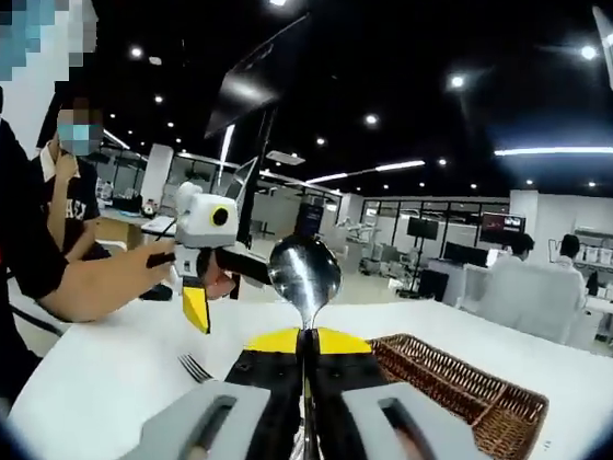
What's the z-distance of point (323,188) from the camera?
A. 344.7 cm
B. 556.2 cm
B
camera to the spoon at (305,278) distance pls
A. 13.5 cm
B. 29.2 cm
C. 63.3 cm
A
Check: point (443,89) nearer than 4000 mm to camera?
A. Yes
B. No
A
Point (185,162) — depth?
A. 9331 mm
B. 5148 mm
B
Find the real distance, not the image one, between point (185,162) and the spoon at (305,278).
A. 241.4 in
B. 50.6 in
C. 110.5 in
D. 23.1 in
A
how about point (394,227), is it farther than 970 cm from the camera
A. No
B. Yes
A
